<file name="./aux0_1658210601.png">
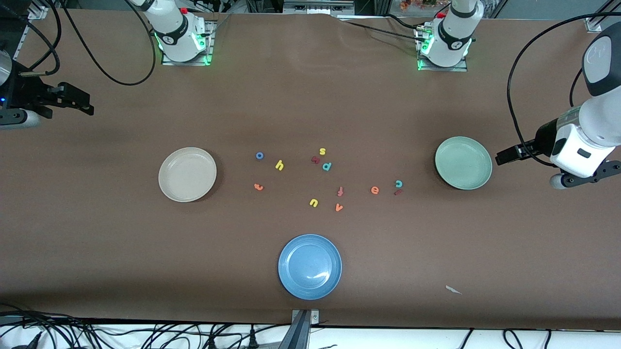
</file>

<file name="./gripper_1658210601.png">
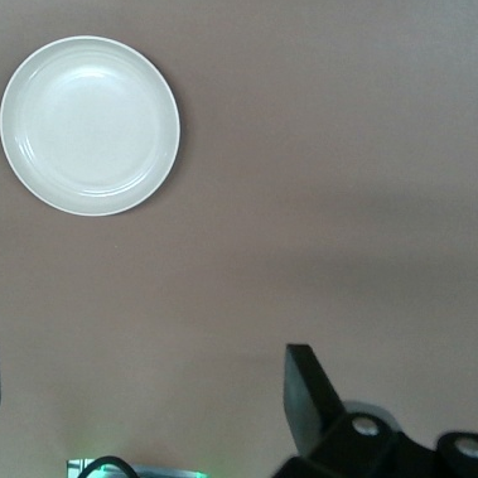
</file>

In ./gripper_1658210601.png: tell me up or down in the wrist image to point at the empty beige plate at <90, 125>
up
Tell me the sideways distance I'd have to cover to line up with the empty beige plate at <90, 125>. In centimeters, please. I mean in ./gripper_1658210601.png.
8.5 cm to the left
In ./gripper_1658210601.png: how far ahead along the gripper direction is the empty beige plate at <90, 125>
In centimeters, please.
about 40.1 cm
